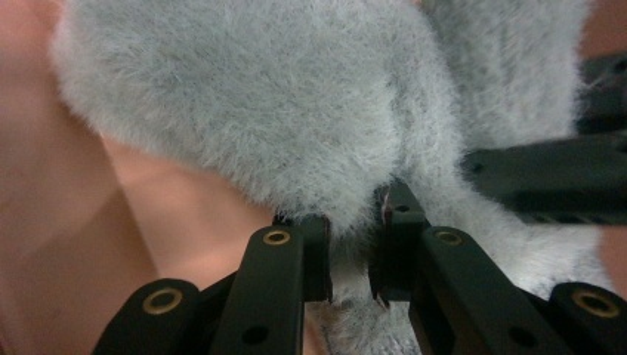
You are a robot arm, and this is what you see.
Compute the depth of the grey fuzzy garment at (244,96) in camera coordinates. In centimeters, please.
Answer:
about 9.1 cm
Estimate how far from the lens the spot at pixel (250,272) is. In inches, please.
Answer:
about 2.5 in
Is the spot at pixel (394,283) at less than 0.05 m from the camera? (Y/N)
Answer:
N
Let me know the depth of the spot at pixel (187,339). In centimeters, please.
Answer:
about 5.2 cm
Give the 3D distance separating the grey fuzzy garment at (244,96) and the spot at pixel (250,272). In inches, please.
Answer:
about 2.0 in
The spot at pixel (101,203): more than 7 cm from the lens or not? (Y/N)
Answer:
Y
